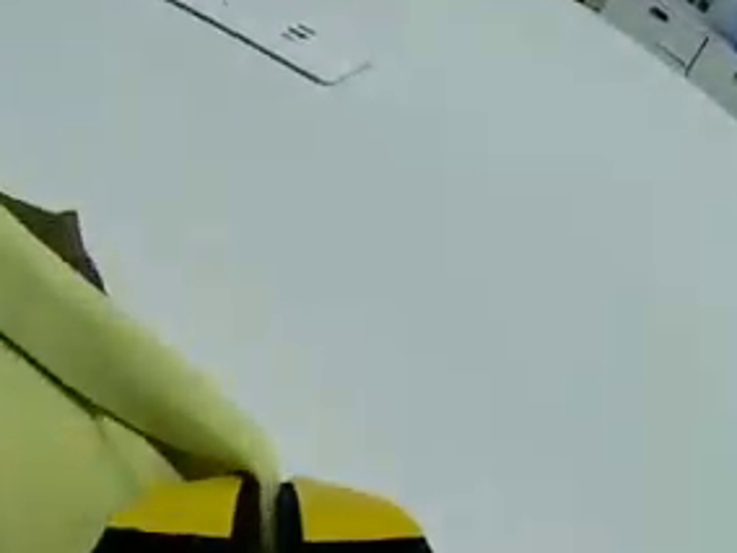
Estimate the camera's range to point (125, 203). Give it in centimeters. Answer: Depth: 17.2 centimeters.
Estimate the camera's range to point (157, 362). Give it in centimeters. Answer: Depth: 11.9 centimeters.
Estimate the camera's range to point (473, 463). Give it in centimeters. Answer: Depth: 16.2 centimeters.
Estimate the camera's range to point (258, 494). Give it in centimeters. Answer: Depth: 11.0 centimeters.
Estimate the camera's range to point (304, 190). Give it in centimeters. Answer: Depth: 21.0 centimeters.
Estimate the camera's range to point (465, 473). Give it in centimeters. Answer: Depth: 15.9 centimeters.
